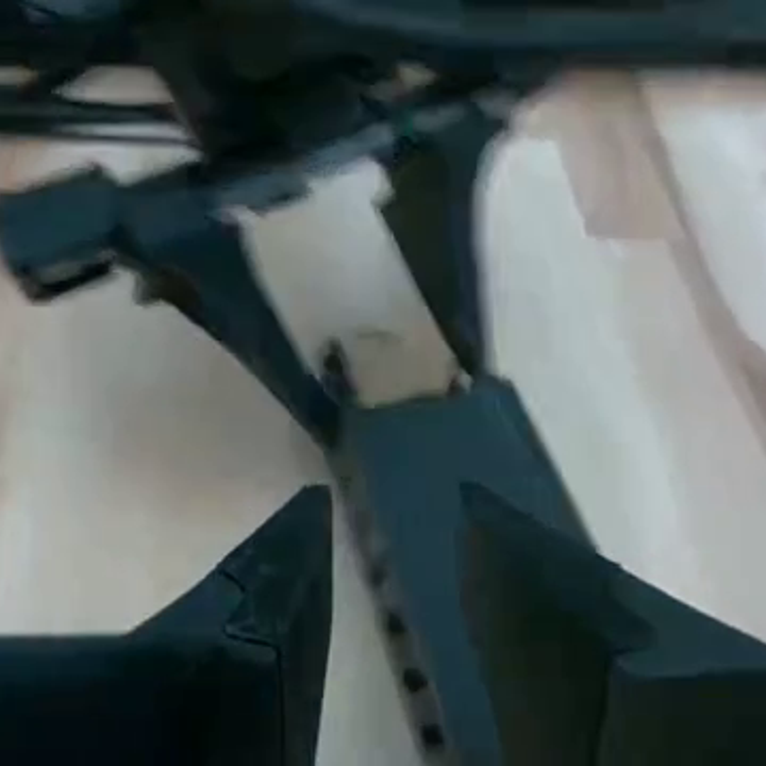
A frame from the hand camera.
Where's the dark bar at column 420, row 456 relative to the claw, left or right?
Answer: right
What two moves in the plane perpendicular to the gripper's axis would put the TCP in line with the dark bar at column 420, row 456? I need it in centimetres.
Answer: right 1.6, down 3.1
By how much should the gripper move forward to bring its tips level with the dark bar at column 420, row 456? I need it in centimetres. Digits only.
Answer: 8.0
